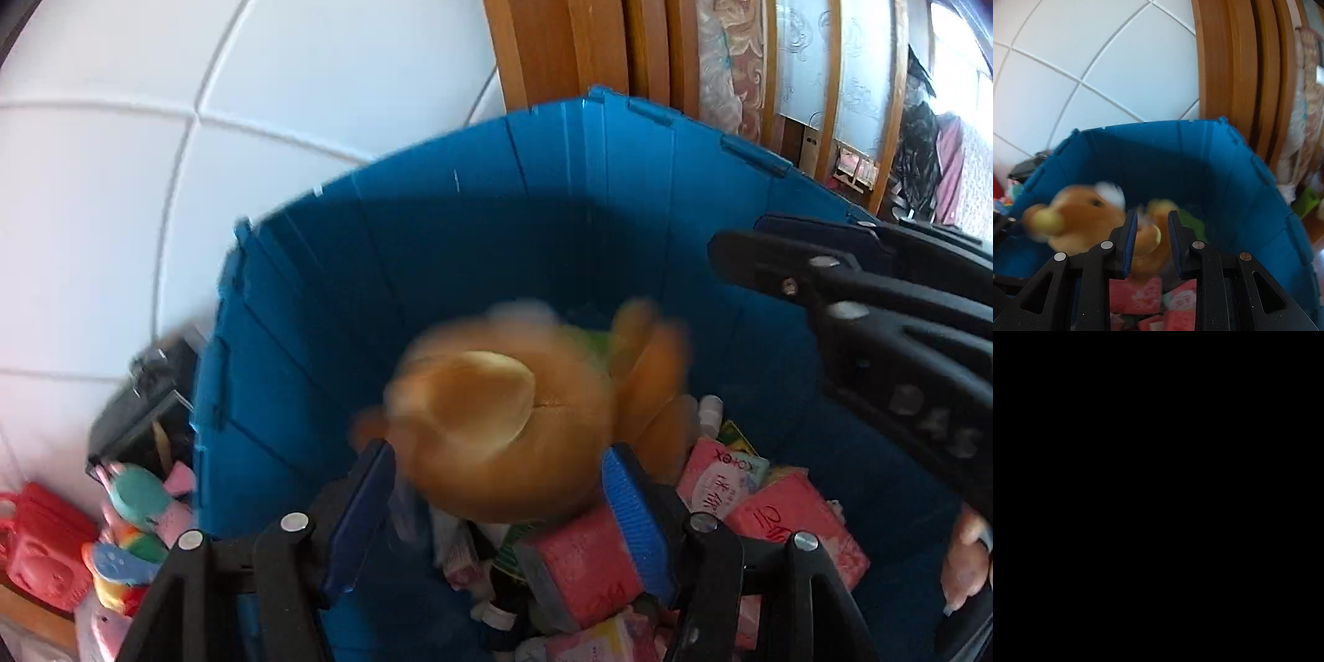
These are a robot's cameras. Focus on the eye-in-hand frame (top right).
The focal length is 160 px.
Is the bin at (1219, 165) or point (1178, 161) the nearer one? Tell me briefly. Of the bin at (1219, 165) and point (1178, 161), the camera is closer to the bin at (1219, 165).
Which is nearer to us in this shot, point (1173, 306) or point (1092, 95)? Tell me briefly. Of point (1173, 306) and point (1092, 95), nearest the camera position is point (1173, 306).
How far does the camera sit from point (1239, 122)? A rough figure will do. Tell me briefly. Relative to the camera, point (1239, 122) sits at a depth of 0.53 meters.
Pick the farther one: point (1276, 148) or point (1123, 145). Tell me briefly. Given point (1276, 148) and point (1123, 145), the farther one from the lens is point (1276, 148).
